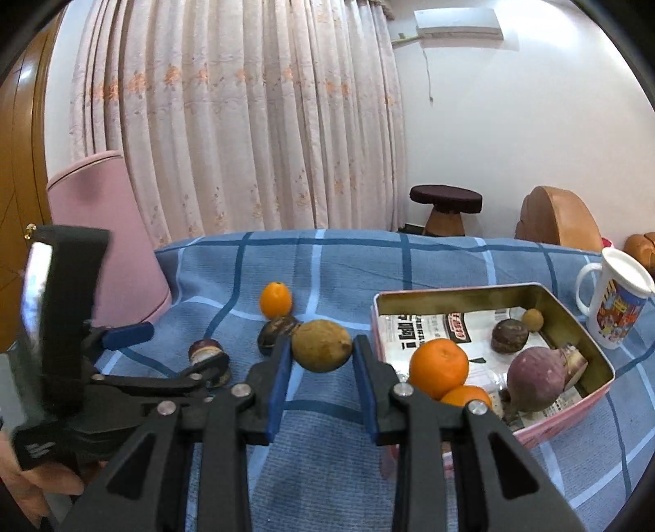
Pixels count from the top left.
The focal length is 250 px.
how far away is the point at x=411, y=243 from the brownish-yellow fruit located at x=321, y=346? Just about 0.219 meters.
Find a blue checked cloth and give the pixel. x=328, y=262
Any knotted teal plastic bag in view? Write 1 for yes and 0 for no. 0
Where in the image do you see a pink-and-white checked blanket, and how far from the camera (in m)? I can't find the pink-and-white checked blanket in this picture.
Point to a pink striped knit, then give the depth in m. The camera can't see the pink striped knit from here.
